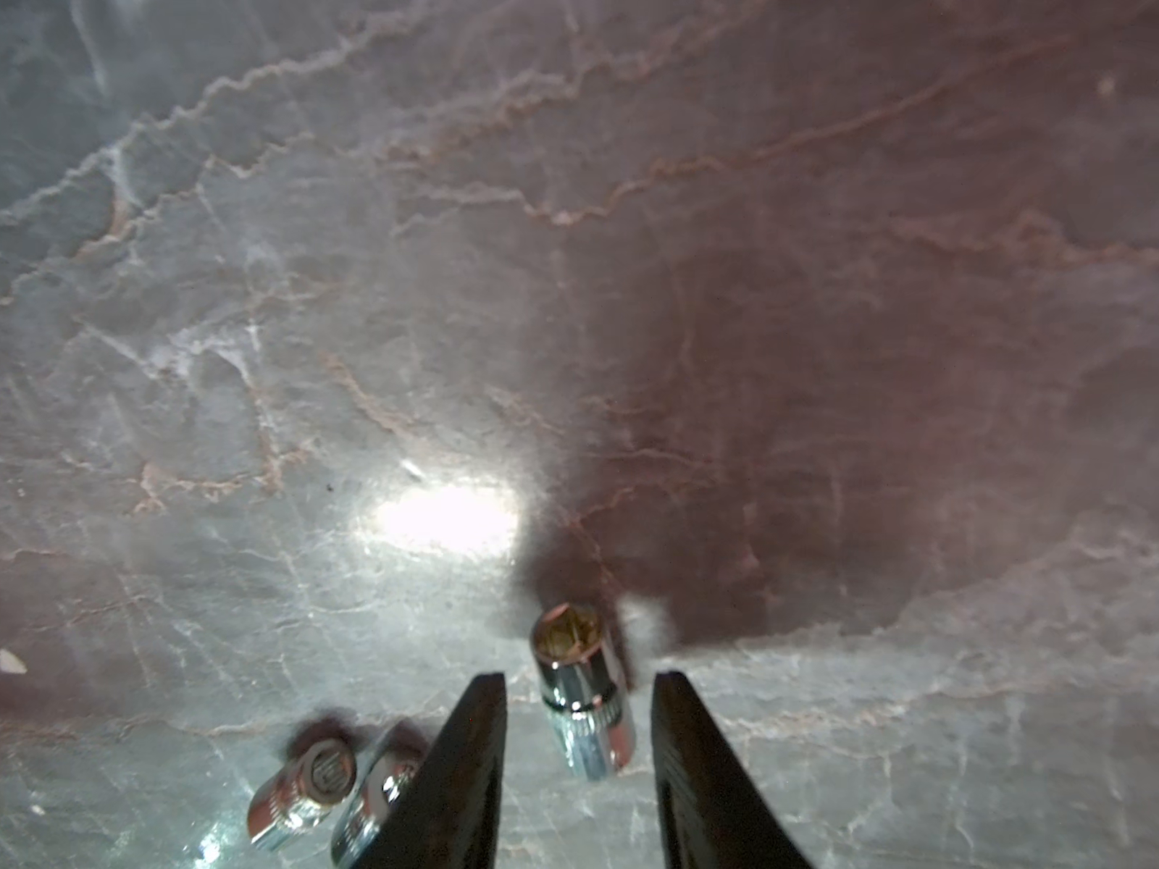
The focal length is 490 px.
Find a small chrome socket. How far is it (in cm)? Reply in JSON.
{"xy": [573, 649], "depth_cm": 9.2}
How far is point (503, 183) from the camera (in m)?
0.076
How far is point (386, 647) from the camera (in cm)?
11.4
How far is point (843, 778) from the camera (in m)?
0.111
